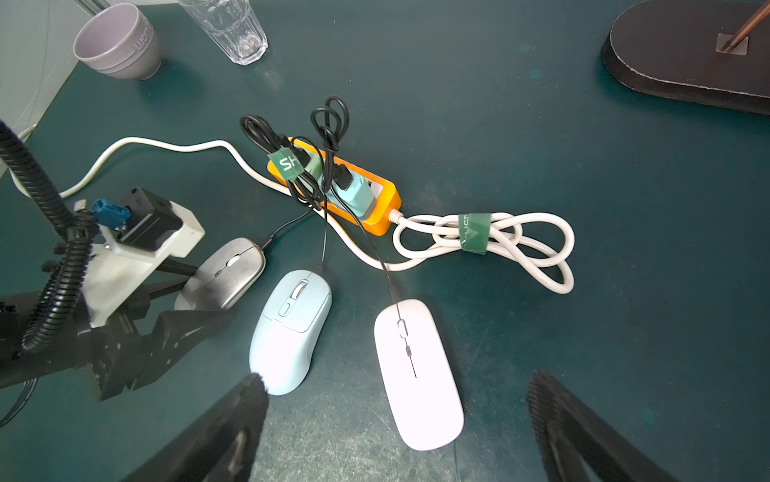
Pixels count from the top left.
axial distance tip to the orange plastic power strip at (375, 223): 19 cm.
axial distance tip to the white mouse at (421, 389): 9 cm.
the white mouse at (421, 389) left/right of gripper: Right.
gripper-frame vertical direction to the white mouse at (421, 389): Down.
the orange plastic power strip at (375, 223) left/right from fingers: 2 cm left.
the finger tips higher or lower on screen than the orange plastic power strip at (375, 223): Lower.
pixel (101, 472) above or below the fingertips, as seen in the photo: Below.
